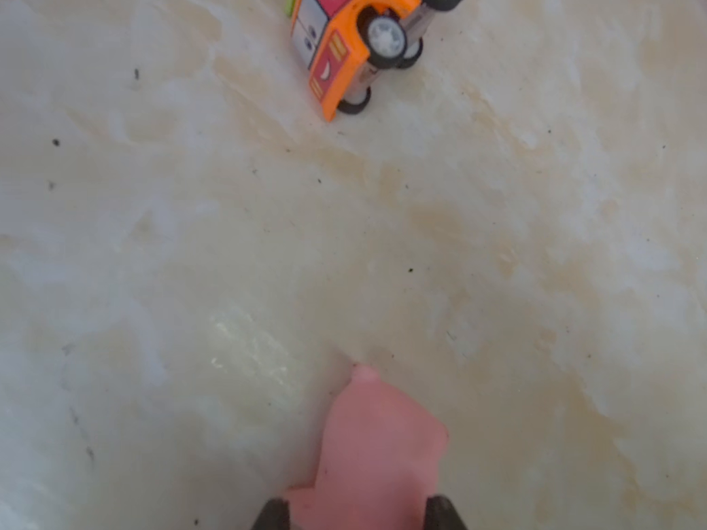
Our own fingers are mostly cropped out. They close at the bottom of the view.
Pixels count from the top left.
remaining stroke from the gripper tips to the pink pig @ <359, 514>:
0.7cm.
